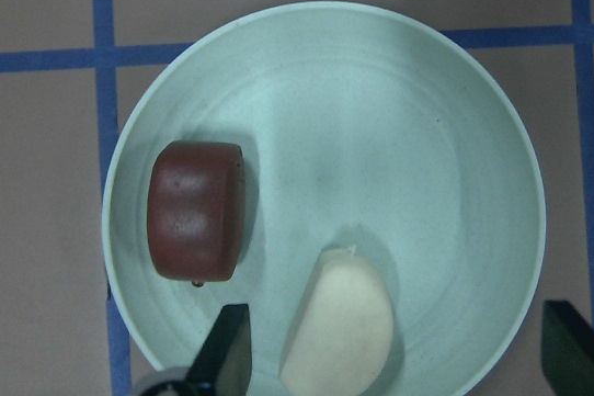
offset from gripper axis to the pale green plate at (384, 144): 3 mm to the right and 43 mm up.
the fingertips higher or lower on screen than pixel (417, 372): Higher.
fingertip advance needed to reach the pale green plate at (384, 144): 96 mm.
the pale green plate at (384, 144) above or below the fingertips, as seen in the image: Above.
